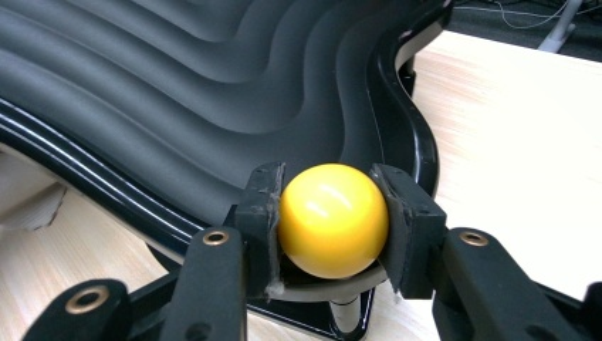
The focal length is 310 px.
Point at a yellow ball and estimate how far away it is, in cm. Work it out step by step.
Pixel: (332, 226)
Edge pixels: (333, 164), (333, 277)
Size in pixels = 277 - 164 = 113 px
True size: about 3.2 cm
Distance = focal length * true size / size in pixels = 310 * 3.2 / 113 = 8.8 cm
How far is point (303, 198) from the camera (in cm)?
8.5
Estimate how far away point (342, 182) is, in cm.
8.6
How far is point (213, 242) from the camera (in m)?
0.068
